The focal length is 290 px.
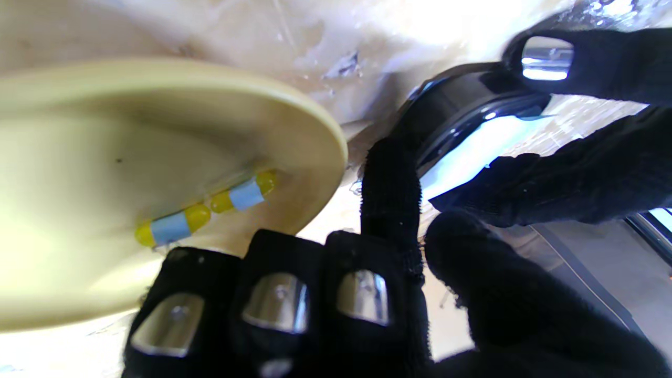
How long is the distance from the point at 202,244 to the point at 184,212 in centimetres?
2.0

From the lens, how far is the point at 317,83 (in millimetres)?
77

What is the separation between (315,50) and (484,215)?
141mm

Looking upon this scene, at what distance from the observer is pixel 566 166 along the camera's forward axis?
0.14 m

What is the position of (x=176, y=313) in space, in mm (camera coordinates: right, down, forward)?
(-36, 31, 70)

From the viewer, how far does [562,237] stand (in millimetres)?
677

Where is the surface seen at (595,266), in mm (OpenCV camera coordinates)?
(615, 179, 638)

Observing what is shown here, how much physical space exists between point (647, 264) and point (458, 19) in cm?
88.8

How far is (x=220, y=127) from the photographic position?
66 mm

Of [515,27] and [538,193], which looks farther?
[538,193]

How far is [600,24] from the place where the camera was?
0.13 m

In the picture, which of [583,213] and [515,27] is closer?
[515,27]

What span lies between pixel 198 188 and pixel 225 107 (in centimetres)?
3.7

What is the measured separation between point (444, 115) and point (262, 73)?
6.7 centimetres

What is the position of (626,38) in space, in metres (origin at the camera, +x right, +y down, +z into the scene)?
(0.101, -0.049, 0.093)

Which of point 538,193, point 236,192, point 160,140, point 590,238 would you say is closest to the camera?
point 160,140

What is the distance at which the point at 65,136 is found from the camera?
52mm

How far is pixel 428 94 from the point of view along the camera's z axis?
10.5cm

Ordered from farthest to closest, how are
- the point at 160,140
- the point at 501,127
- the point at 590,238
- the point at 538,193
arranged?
the point at 590,238 → the point at 538,193 → the point at 501,127 → the point at 160,140

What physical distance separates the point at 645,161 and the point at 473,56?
0.296 feet

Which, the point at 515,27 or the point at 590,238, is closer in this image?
the point at 515,27

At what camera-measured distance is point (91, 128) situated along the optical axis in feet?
0.17

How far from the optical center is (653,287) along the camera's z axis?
0.60 metres
